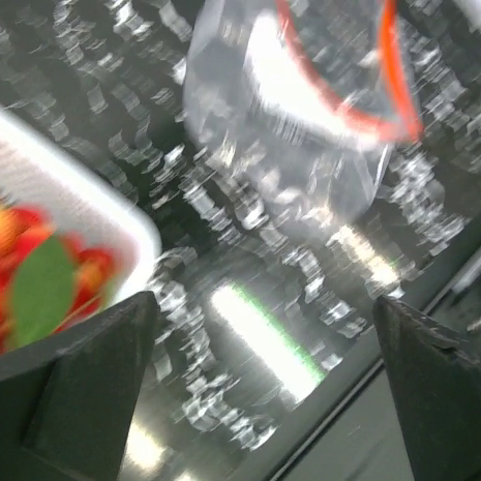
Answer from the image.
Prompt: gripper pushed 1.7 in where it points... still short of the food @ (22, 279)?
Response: yes

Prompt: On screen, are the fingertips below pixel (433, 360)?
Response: no

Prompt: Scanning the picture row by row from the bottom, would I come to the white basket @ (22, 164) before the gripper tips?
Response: no

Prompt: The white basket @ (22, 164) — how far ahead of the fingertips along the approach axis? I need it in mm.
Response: 189

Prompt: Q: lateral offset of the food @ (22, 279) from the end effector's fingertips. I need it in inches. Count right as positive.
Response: -6.4

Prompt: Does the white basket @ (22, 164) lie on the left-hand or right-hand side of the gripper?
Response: left

